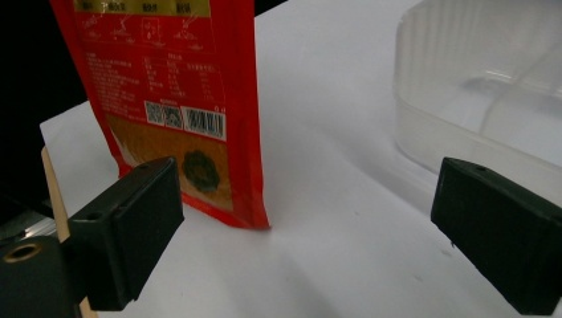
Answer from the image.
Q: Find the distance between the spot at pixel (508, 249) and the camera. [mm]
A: 70
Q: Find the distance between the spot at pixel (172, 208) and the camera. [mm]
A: 89
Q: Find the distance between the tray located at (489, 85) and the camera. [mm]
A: 245
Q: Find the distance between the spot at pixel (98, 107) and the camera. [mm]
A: 207
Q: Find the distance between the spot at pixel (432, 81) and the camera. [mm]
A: 218
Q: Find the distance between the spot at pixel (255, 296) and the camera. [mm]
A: 165
